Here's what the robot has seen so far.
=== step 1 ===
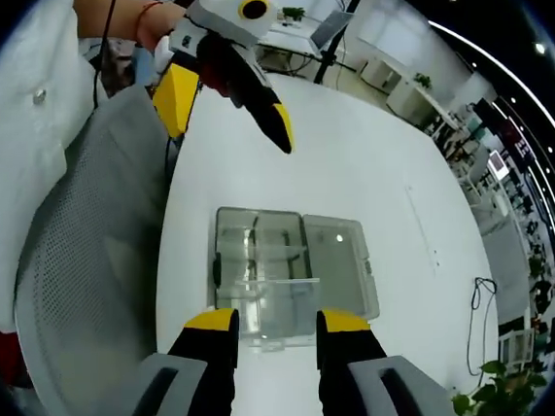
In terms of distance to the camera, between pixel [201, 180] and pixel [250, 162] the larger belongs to pixel [250, 162].
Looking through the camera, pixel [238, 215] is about 27.2 centimeters away.
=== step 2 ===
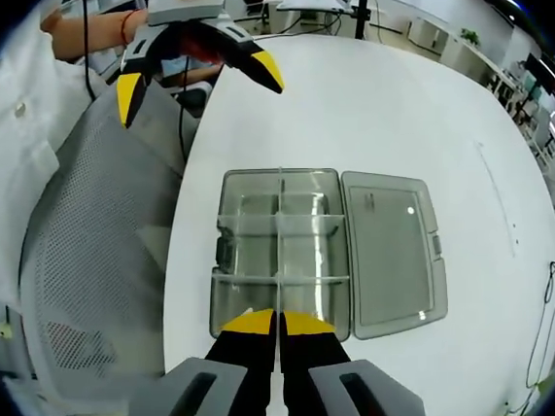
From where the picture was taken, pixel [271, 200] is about 23.9 centimeters away.
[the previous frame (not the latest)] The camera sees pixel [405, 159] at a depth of 60.2 centimeters.
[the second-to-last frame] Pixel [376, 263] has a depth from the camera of 33.9 centimeters.
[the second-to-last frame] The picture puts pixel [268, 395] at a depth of 18.2 centimeters.
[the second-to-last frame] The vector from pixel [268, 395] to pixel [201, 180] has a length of 34.0 centimeters.
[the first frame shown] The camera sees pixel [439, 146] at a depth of 283.0 centimeters.
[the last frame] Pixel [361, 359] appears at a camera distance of 15.5 centimeters.
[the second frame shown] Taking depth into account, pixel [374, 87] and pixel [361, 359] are 46.1 centimeters apart.
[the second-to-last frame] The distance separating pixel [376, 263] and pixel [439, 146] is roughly 398.5 centimeters.
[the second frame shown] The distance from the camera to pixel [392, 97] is 32.6 centimeters.
